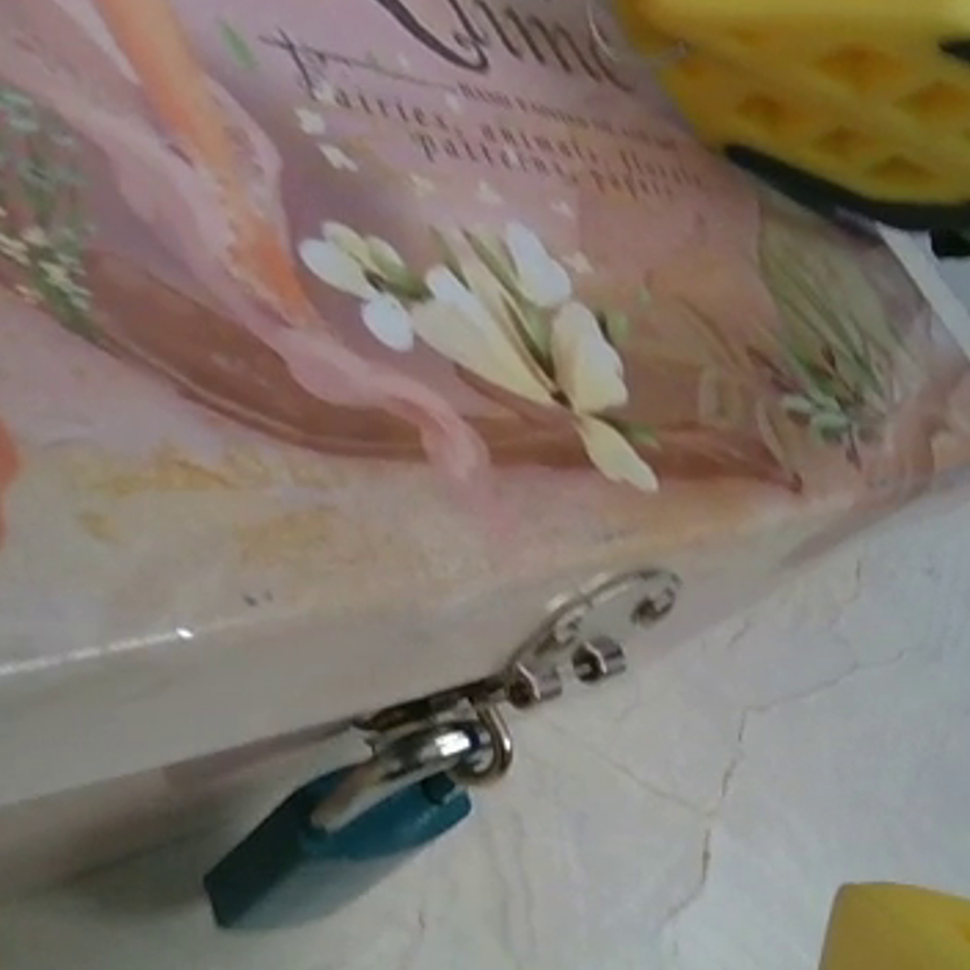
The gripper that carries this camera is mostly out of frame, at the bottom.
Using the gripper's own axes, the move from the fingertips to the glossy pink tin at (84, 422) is 0.8 inches left, 2.0 inches up and 0.3 inches back.
